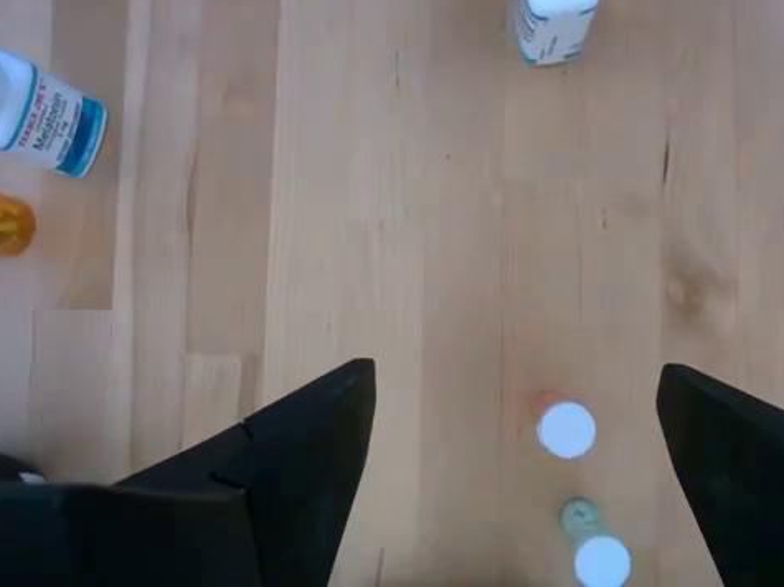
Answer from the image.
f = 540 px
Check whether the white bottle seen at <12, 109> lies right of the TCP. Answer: no
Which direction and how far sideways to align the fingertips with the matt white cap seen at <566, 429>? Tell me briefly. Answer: For the matt white cap seen at <566, 429>: 3.5 centimeters right.
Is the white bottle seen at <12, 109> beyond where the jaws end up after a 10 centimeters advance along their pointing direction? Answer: yes
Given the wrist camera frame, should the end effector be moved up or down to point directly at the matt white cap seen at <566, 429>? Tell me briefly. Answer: Down.
